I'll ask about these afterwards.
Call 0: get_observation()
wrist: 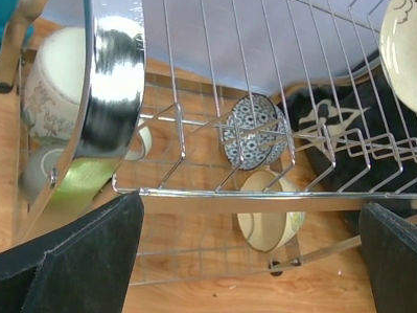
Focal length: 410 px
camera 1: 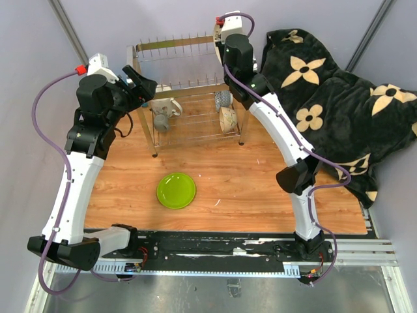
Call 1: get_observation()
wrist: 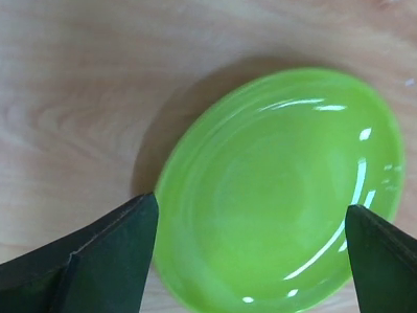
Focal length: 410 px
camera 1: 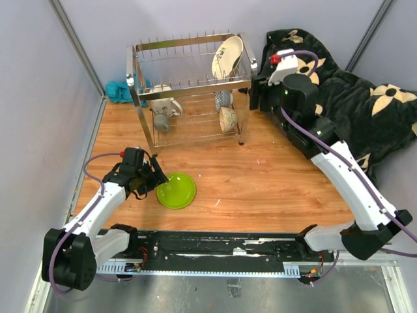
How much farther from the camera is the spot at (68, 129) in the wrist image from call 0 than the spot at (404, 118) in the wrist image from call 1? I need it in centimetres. 20.5 cm
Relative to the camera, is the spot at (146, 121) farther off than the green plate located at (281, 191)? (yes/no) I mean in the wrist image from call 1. no
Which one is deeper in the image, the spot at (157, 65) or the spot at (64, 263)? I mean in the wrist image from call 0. the spot at (157, 65)
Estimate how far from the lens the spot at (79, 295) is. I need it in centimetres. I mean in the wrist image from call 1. around 8.9 cm
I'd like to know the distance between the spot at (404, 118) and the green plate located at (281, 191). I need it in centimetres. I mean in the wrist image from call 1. around 9.3 cm
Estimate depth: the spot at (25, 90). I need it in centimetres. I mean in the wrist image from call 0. around 45.7 cm
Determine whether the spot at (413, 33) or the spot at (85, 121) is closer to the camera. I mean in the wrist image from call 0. the spot at (85, 121)
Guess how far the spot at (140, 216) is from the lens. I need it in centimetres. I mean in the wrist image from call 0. around 15.3 cm
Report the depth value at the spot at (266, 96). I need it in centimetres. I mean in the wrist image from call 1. around 19.0 cm
